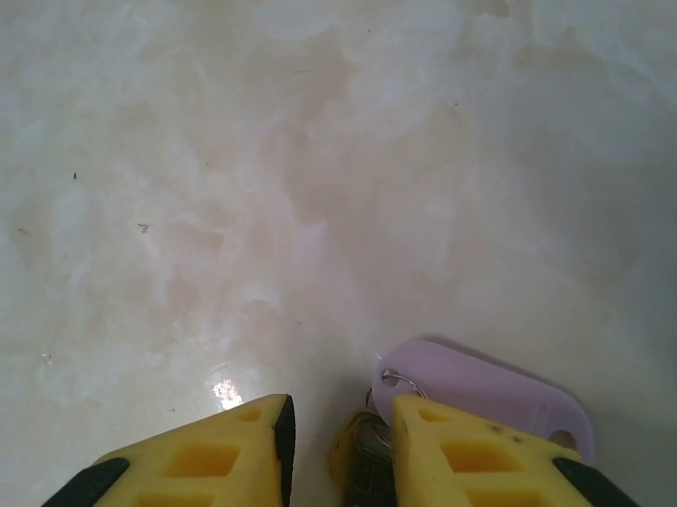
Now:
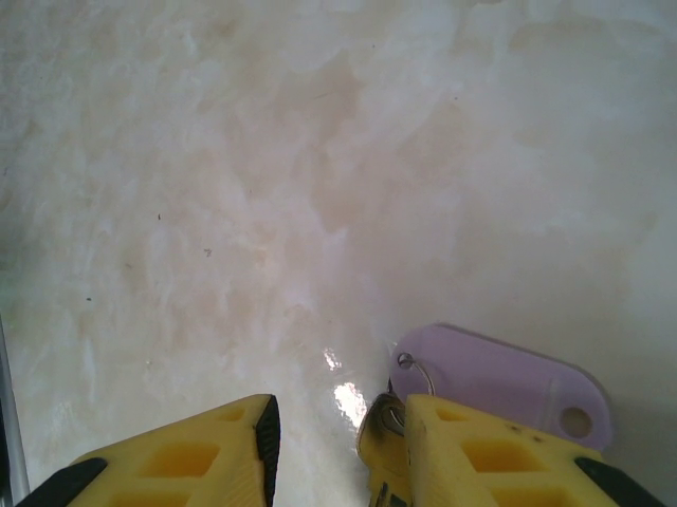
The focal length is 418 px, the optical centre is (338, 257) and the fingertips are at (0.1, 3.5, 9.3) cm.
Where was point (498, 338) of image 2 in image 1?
[488, 355]
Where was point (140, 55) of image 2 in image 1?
out of view
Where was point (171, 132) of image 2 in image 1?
[100, 75]
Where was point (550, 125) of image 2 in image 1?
[547, 149]
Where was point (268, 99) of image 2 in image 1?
[236, 62]
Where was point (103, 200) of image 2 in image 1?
out of view
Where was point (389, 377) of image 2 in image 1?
[369, 391]
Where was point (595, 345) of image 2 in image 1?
[581, 368]
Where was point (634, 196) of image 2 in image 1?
[620, 230]
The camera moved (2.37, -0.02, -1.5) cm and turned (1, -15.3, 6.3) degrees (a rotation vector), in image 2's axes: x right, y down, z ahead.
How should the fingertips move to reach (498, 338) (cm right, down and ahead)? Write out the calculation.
Match in image 1: (488, 355)
Lens distortion: small
Without the rotation = (488, 355) rotated by (-1, 15.3, -6.3) degrees = (645, 352)
Shift in x = 645 - 498 = 147 px
Pixels from centre = 645 - 338 = 307 px
Depth = (focal length * move right - pixels from centre * move ahead) / shift = (418 * 2.37 - 307 * (-1.5)) / 147 = (990.66 - (-460.5)) / 147 = 1451.16 / 147 = 9.9 cm
Right of the camera = (x - centre x) * depth / focal length = (498 - 338) * 9.9 / 418 = 3.8 cm
Down from the camera = (y - centre y) * depth / focal length = (338 - 257) * 9.9 / 418 = 1.9 cm
From the fingertips = (right, down, depth) - fingertips = (3.8, 1.9, 9.9) - (0.1, 3.5, 9.3) = (3.7, -1.6, 0.6) cm
Would the fingertips close on that exact spot? maybe
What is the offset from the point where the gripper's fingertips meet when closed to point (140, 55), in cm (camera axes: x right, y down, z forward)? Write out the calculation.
Match in image 1: out of view, so can't triangulate
Depth ≈ 21.2 cm
Right of the camera ≈ -10.2 cm
Down from the camera ≈ -10.4 cm
From the fingertips = (right, down, depth) - fingertips = (-10.2, -10.4, 21.2) - (0.1, 3.5, 9.3) = (-10.3, -13.9, 11.9) cm
Would the fingertips close on that exact spot? no
